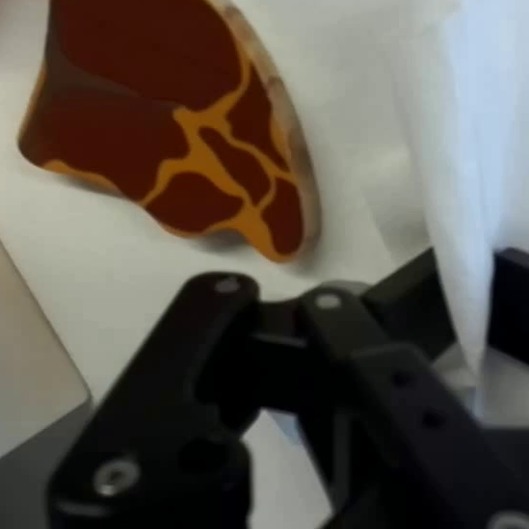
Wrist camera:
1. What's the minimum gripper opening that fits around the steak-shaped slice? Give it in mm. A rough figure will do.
71
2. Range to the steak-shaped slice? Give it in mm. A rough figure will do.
165
